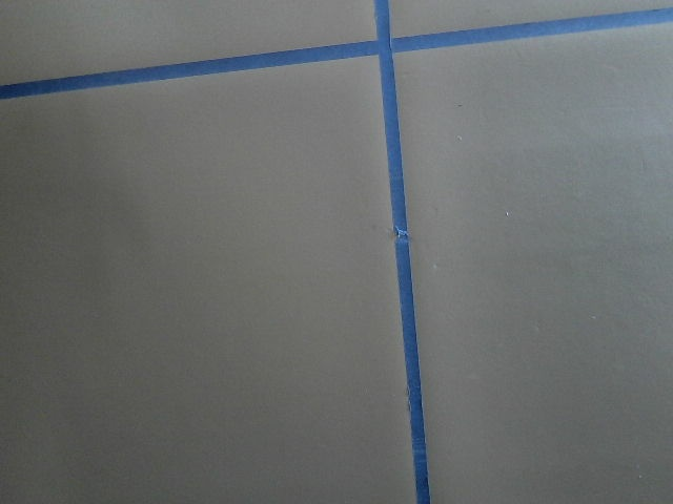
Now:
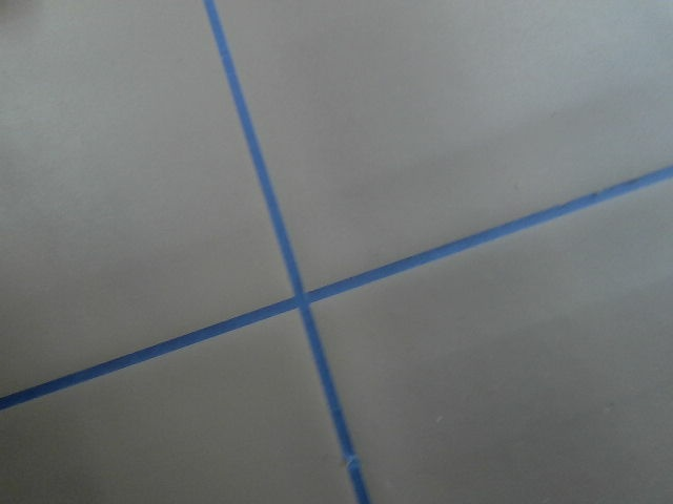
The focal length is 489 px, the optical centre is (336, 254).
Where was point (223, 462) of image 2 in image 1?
[263, 207]
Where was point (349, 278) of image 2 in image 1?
[449, 33]
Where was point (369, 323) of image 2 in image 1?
[458, 92]
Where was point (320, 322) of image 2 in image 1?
[402, 78]
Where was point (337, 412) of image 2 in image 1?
[397, 181]
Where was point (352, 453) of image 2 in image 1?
[404, 227]
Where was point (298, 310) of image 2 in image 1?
[378, 57]
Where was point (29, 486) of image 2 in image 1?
[47, 189]
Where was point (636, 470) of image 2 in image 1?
out of view
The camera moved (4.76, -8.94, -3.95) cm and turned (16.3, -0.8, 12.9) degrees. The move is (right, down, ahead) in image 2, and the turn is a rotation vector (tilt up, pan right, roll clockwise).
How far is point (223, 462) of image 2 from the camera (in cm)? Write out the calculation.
In image 1: (263, 207)
Lens distortion: small
Without the rotation = (263, 207) rotated by (-16.3, 0.8, -12.9) degrees = (276, 363)
Disparity in y = 363 - 462 = -99 px
Pixels from centre = 363 - 254 = 109 px
Depth = (focal length × move down - pixels from centre × move ahead) / disparity = (489 × (-8.94) - 109 × (-3.95)) / (-99) = (-4371.66 - (-430.55)) / (-99) = -3941.11 / (-99) = 39.8 cm
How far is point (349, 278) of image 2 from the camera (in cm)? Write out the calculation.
In image 1: (449, 33)
Lens distortion: small
Without the rotation = (449, 33) rotated by (-16.3, 0.8, -12.9) degrees = (413, 166)
Disparity in y = 166 - 278 = -112 px
Pixels from centre = 166 - 254 = -88 px
Depth = (focal length × move down - pixels from centre × move ahead) / disparity = (489 × (-8.94) - (-88) × (-3.95)) / (-112) = (-4371.66 - 347.6) / (-112) = -4719.26 / (-112) = 42.1 cm
